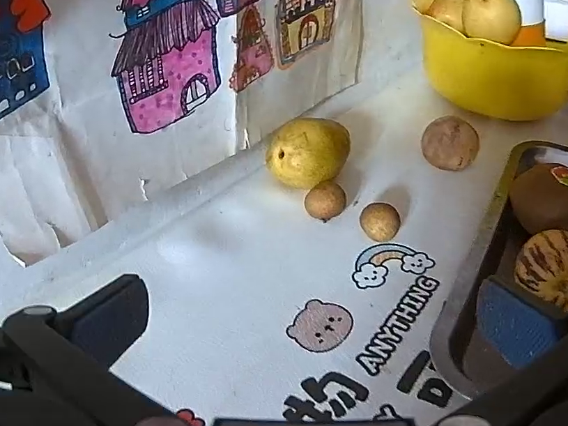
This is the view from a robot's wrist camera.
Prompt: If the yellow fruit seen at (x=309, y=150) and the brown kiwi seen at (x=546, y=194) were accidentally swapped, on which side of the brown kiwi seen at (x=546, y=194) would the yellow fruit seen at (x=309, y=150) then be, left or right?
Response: right

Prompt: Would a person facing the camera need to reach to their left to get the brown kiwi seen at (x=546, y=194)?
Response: yes

